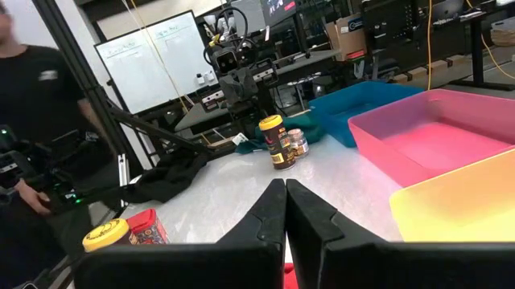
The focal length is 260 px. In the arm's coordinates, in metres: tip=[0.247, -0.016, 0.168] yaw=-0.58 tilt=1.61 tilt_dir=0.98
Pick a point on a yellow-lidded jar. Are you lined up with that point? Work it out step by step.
Yellow-lidded jar: pixel (273, 140)
Spot straight below the gripper: below the image
Gap right in the image ≈ -0.021 m
Gap up in the image ≈ 0.411 m
Image right, in the arm's axes = (cos(yaw), sin(yaw)) = (cos(-0.58), sin(-0.58)) = (0.836, -0.548)
Image up, in the arm's axes = (-sin(yaw), cos(yaw)) = (0.548, 0.836)
Move = gap right × image right + gap up × image up = -0.021 × (0.836, -0.548) + 0.411 × (0.548, 0.836) = (0.208, 0.355) m
Goal = tip + move = (0.247, -0.016) + (0.208, 0.355) = (0.455, 0.339) m
Length of the move = √(0.208² + 0.355²) = 0.411 m
Lined up (within 0.02 m)? 0.411 ≥ 0.02, so no
